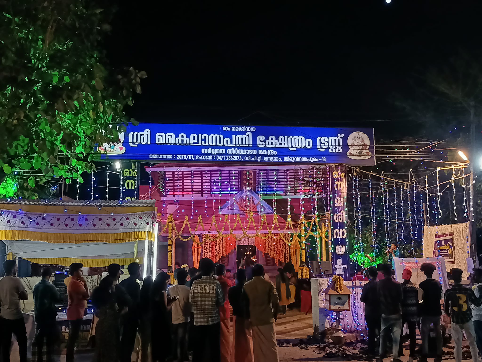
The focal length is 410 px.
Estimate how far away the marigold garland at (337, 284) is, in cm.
810.9
